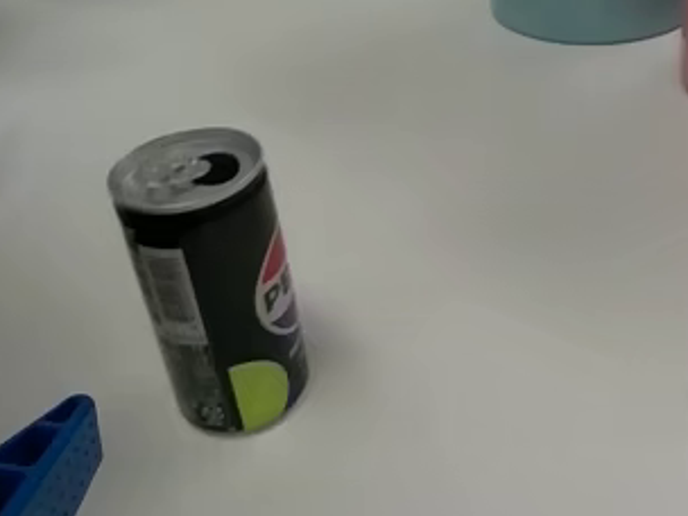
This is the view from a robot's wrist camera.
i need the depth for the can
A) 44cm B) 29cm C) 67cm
B
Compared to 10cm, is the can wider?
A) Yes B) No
B
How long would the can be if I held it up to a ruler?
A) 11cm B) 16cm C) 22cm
A
